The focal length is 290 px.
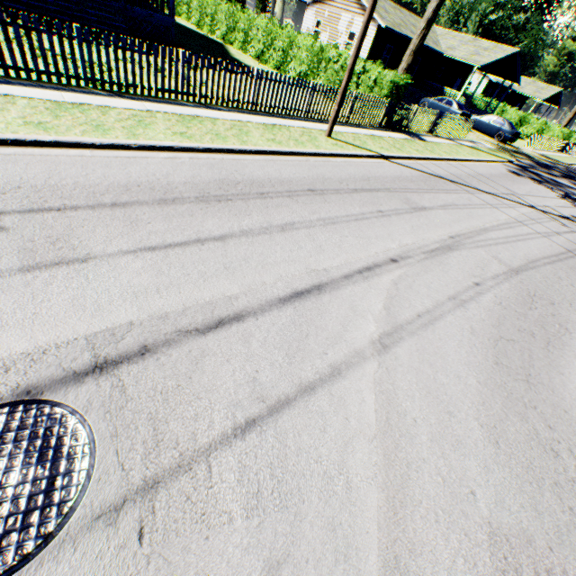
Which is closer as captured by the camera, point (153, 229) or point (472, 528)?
point (472, 528)

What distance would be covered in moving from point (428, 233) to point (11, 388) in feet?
24.7

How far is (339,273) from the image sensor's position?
473 cm

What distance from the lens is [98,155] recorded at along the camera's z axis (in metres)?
5.39

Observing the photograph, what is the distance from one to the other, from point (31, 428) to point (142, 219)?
3.05 metres

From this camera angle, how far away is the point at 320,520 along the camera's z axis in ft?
7.41

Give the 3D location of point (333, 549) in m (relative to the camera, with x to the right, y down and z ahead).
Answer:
(0.34, 1.96, 2.15)

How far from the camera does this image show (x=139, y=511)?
2.02 meters

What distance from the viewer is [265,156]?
7.70 meters

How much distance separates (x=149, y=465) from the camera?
7.29 ft

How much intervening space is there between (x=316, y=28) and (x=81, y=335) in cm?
4116

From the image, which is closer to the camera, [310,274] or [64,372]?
[64,372]

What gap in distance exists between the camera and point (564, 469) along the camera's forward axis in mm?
3197

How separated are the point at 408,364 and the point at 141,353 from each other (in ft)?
10.2

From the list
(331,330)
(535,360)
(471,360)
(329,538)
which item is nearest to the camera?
(329,538)

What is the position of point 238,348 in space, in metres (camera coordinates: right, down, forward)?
(-0.54, 0.67, 3.18)

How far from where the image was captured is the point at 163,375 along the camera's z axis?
9.02ft

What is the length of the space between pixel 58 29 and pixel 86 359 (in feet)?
27.6

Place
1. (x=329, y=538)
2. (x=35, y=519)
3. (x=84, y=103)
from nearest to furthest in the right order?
(x=35, y=519), (x=329, y=538), (x=84, y=103)

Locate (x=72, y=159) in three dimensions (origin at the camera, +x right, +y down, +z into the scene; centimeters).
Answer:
(-377, -224, 504)

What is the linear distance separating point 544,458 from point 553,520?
25.7 inches

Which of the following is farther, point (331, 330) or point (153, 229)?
point (153, 229)

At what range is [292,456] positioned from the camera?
8.33 ft
